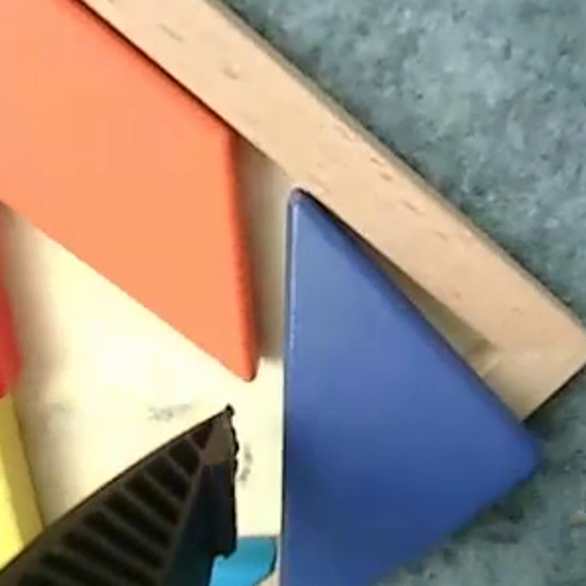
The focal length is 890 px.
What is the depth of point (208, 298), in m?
0.116
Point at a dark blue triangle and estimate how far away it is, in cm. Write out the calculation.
Pixel: (401, 446)
Edges: (285, 418), (520, 423)
Span in the image = sqrt((520 - 285)^2 + (423 - 418)^2) = 235 px
Actual span ≈ 3.1 cm
Depth = focal length * actual span / span in the image = 890 * 3.1 / 235 = 11.7 cm
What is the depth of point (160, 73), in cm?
10.6
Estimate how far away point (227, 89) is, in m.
0.106
